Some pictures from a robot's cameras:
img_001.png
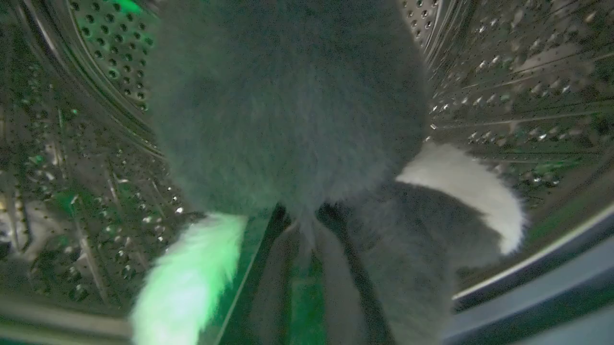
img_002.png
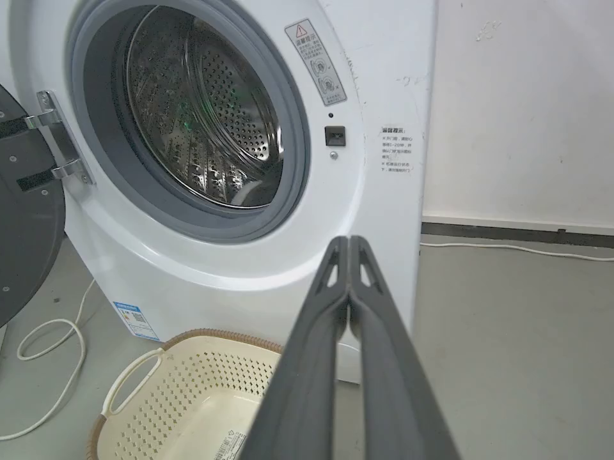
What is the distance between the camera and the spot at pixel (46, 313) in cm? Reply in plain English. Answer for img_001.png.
12.5 cm.
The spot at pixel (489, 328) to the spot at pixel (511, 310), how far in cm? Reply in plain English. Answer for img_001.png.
Approximately 1.6 cm.
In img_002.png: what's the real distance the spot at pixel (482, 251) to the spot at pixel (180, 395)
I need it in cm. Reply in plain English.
About 86.5 cm, straight-line.
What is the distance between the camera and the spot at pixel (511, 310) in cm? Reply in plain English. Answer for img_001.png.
12.4 cm or so.
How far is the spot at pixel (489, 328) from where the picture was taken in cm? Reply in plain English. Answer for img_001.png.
Somewhere near 12.7 cm.
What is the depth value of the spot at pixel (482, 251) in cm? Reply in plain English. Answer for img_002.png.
89.3 cm.
